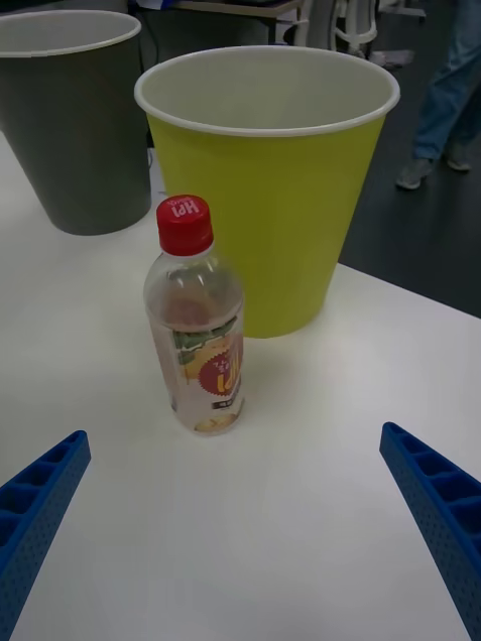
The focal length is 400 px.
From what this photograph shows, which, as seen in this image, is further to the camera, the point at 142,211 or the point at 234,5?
the point at 234,5

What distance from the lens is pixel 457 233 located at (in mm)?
1769

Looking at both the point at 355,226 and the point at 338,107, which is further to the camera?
the point at 355,226

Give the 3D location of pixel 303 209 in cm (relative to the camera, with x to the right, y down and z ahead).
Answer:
(4.8, -8.5, 30.4)

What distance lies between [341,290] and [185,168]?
256 mm

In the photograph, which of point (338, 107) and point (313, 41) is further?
point (313, 41)

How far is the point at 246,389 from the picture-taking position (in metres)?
0.386

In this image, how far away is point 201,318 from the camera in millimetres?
246

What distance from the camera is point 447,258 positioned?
1.650 m

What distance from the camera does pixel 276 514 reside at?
12.08 inches

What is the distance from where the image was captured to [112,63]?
16.77 inches

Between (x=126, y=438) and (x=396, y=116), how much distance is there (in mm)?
3066

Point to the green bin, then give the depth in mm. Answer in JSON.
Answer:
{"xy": [267, 189], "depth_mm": 286}

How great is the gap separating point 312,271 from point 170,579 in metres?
0.273

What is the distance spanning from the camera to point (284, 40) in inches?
84.14

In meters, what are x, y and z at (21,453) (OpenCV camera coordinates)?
(-0.194, 0.118, 0.346)

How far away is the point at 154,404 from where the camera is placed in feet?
1.242

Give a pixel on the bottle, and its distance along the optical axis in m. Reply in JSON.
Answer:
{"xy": [202, 330], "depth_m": 0.251}

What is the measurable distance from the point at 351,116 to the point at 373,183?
189.5 cm
